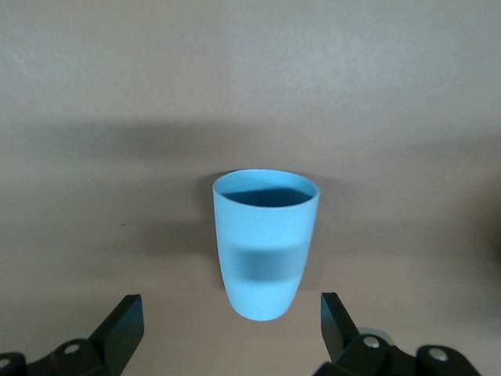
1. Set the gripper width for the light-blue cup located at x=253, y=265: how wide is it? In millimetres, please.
70 millimetres.
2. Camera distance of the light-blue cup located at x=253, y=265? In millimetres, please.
218 millimetres.
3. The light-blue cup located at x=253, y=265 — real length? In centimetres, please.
12.2 centimetres.
